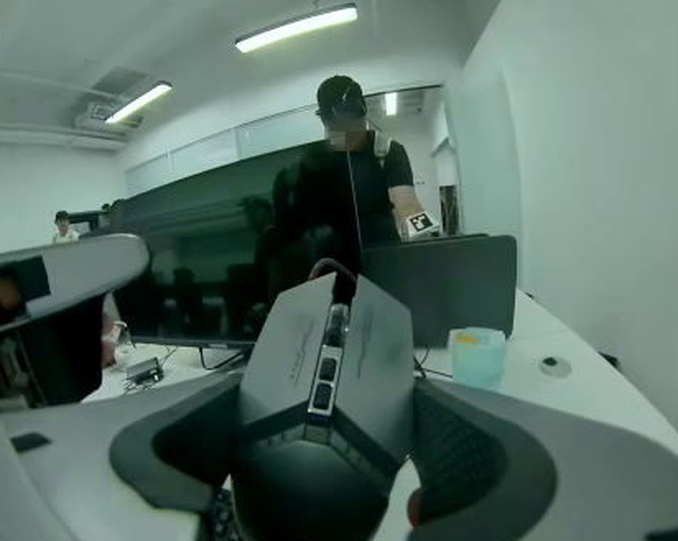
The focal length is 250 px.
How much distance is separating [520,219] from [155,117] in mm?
4599

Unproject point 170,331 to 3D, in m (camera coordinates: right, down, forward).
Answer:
(-0.379, 0.141, 0.491)

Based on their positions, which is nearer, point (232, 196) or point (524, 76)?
point (232, 196)

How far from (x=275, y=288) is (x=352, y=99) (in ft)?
2.281

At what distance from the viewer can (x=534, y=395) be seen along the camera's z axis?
13.47 inches

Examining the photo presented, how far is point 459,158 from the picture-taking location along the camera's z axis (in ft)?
7.797

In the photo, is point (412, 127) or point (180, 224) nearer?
point (180, 224)

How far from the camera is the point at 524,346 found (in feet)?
1.550

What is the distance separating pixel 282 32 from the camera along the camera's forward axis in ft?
5.251

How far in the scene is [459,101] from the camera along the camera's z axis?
216.8 centimetres

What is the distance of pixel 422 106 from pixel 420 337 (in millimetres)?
2927

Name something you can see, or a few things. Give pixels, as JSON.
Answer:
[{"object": "mouse", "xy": [326, 410]}]

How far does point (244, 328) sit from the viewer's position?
1.511 ft

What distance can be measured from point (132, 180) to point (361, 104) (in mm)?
4201

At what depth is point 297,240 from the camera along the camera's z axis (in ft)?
1.373

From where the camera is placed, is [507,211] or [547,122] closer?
[547,122]

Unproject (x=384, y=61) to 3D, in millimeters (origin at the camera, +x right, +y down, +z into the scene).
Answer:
(496, -2235, 2153)

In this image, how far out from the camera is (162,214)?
44.9cm
